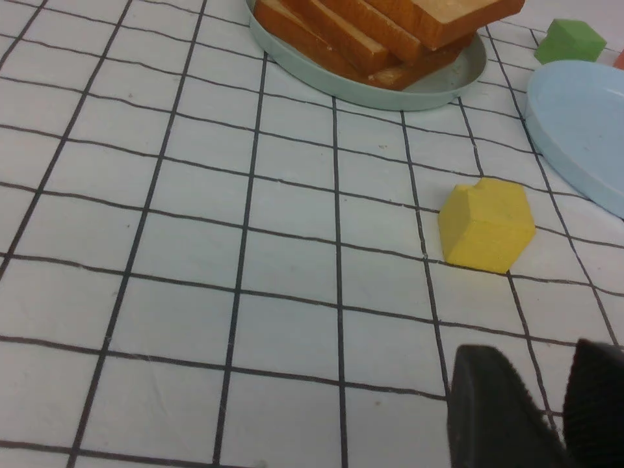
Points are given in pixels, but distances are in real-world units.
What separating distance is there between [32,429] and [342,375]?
0.383 feet

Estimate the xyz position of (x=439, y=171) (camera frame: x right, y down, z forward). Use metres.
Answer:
(0.079, -0.039, 0.364)

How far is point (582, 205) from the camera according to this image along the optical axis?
37.7 centimetres

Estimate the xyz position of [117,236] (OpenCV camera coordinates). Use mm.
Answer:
(-87, 1, 265)

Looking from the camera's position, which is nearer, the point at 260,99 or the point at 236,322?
the point at 236,322

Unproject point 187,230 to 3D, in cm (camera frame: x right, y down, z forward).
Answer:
(-5.9, -0.2, 27.8)

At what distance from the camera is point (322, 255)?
0.289 metres

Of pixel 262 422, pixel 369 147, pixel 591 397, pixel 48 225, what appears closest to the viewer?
pixel 591 397

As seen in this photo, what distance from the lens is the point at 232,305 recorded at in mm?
254

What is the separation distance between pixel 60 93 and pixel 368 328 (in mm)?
210

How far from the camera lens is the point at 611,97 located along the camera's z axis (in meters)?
0.488

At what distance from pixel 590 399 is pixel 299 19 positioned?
1.131 ft

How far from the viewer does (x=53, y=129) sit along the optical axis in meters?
0.301

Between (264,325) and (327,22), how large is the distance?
0.224m

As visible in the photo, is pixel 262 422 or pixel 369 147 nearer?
pixel 262 422

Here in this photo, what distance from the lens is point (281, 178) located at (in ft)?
1.054

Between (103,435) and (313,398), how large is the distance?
0.079 metres

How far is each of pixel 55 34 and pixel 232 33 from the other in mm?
115

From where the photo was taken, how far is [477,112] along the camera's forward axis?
426 millimetres

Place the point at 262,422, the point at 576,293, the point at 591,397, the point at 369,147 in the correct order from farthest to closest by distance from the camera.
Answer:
the point at 369,147 > the point at 576,293 > the point at 262,422 > the point at 591,397

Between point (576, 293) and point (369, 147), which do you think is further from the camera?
point (369, 147)

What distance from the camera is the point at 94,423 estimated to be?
0.673 feet

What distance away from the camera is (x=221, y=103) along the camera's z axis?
35.4 cm
